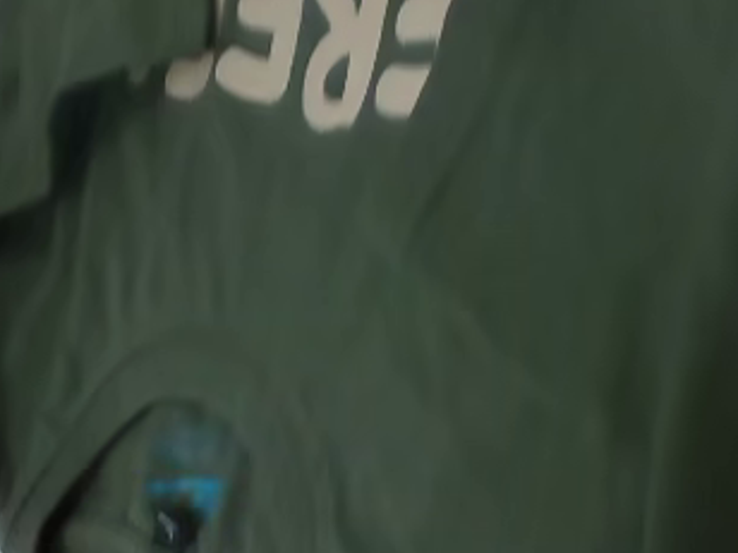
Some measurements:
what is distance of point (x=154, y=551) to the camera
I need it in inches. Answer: 17.4
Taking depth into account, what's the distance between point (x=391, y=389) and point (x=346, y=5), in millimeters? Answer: 113
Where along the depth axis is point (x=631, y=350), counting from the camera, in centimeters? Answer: 30.3
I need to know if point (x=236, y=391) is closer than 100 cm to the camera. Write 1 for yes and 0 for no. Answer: 1
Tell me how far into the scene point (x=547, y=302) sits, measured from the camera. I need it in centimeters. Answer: 32.4
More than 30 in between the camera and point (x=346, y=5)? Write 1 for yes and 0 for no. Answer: 0
